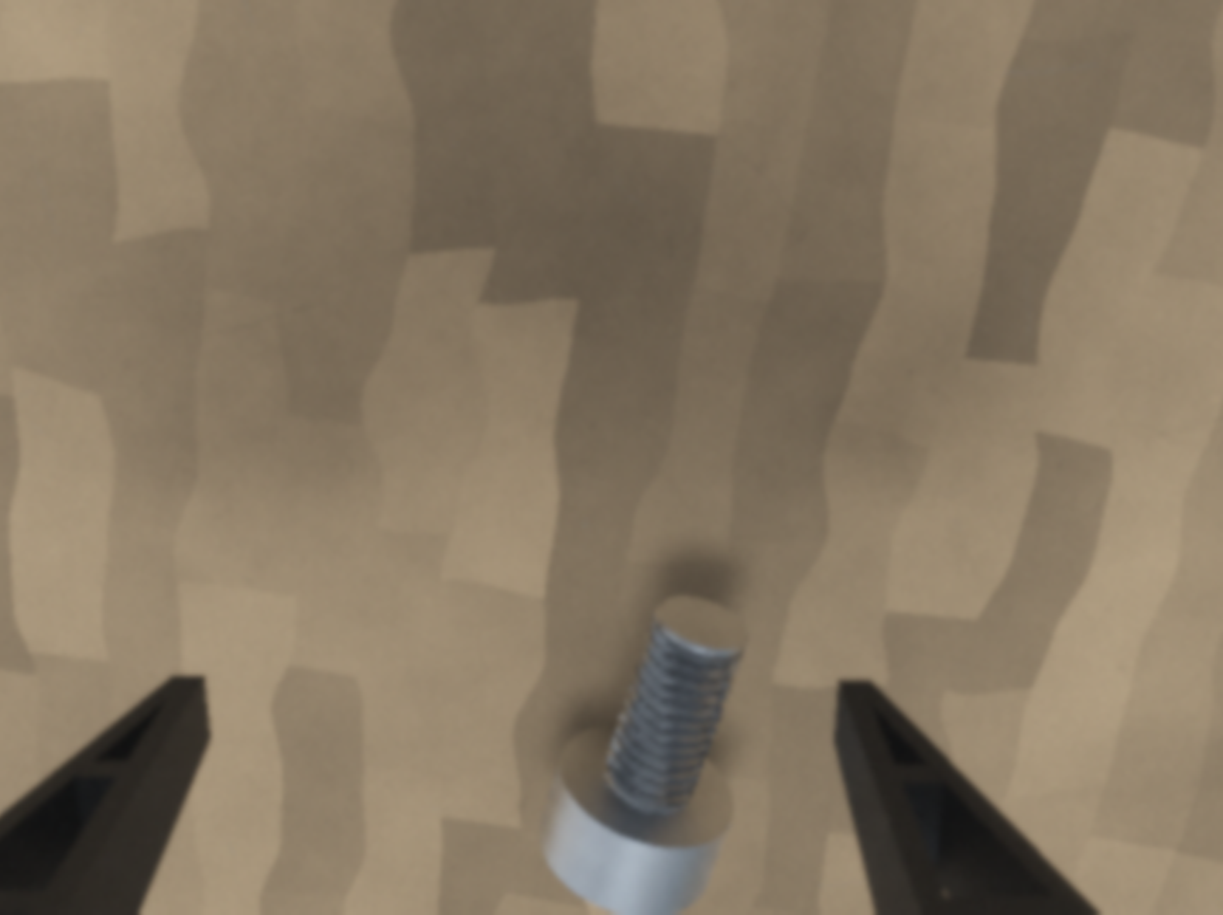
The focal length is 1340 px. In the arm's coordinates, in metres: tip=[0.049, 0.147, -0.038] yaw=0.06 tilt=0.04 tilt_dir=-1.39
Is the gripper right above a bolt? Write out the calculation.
Bolt: pixel (648, 783)
Going straight down, the gripper lands at: (537, 525)
Error right in the picture ≈ 0.018 m
Error up in the picture ≈ -0.036 m
Picture right, in the arm's axes = (cos(yaw), sin(yaw)) = (cos(0.06), sin(0.06)) = (0.998, 0.060)
Picture up, in the arm's axes = (-sin(yaw), cos(yaw)) = (-0.060, 0.998)
Move = error right × picture right + error up × picture up = 0.018 × (0.998, 0.060) + (-0.036) × (-0.060, 0.998) = (0.020, -0.035) m
Target = tip + move = (0.049, 0.147) + (0.020, -0.035) = (0.069, 0.112) m
Distance to move = √(0.020² + (-0.035)²) = 0.040 m
Lined up (within 0.02 m)? 0.040 ≥ 0.02, so no
